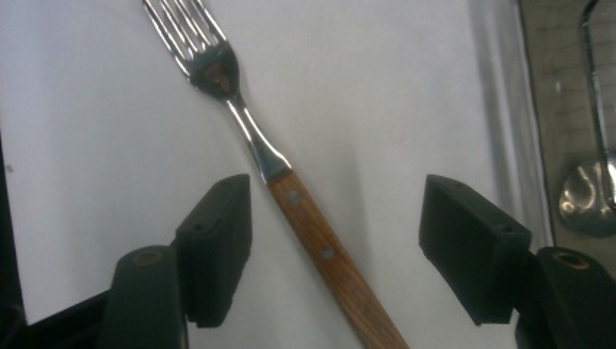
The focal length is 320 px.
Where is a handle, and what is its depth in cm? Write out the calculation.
Pixel: (358, 301)
Edges: (322, 275), (349, 257)
Span in pixels = √((349 - 322)² + (275 - 257)²) = 32 px
True span ≈ 1.4 cm
Depth = focal length · true span / span in pixels = 320 · 1.4 / 32 = 14.0 cm
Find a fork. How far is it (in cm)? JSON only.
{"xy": [189, 31], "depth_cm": 13.9}
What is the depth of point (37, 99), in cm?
13.4
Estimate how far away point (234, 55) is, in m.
0.139
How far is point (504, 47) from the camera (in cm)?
15.2
